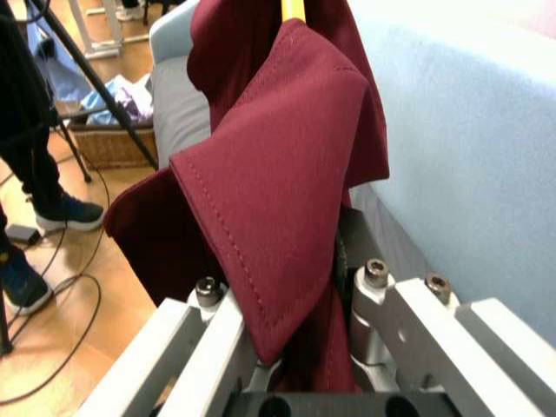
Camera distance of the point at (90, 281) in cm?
~114.5 centimeters
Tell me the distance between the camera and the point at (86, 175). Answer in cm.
~150.5 centimeters
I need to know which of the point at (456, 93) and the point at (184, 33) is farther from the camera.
the point at (184, 33)
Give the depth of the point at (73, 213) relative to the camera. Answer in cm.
~126.6 centimeters
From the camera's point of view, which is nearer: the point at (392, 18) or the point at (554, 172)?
the point at (554, 172)
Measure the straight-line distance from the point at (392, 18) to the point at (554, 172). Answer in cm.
~46.1 centimeters
